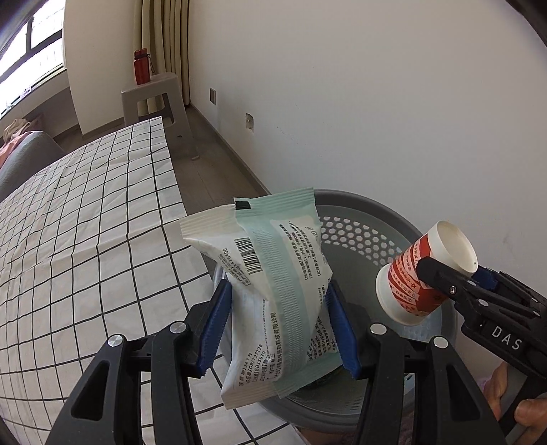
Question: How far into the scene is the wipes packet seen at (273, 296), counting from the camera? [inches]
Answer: The depth is 3in.

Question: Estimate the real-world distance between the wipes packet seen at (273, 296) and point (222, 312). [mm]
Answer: Roughly 25mm in a straight line.

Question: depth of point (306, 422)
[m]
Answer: The depth is 0.10m.

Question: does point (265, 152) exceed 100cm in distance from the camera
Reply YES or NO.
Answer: NO

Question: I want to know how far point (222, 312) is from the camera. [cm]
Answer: Looks like 9cm.

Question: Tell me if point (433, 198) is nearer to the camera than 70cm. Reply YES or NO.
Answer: YES

